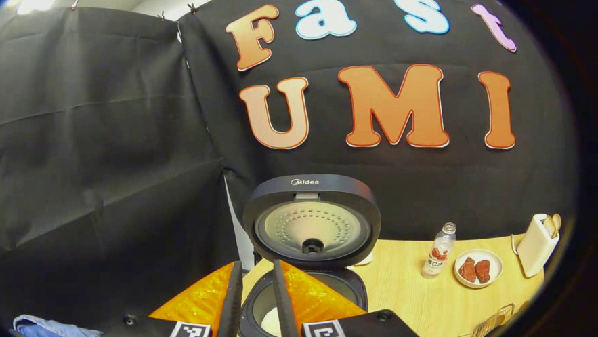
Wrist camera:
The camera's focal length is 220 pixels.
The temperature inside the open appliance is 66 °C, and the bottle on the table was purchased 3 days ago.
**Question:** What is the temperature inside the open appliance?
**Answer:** 66 °C

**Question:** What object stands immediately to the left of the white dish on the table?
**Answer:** A clear bottle

**Question:** Camera distance of the spot at pixel column 345, row 143? No need to be exact. Tell me briefly.
**Answer:** Estimated at 790mm.

**Question:** Depth reading at the spot at pixel column 96, row 175? No need to be exact. Tell me briefly.
**Answer:** Looks like 473mm.

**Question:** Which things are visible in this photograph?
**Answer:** The photograph shows an open kitchen appliance with a dark lid, a bottle, a dish holding reddish-brown items, a white holder, a wooden table, orange gripper fingers, and colourful letters on a black curtain.

**Question:** The rice cooker near column 311, row 228 or the spot at pixel column 418, row 130: which one is farther away from the camera? Tell me briefly.
**Answer:** My answer is the spot at pixel column 418, row 130.

**Question:** Given the spot at pixel column 101, row 182 and the spot at pixel column 362, row 56, return the one farther from the camera. Tell me briefly.
**Answer:** It would be the spot at pixel column 362, row 56.

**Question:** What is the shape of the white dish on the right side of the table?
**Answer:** Round

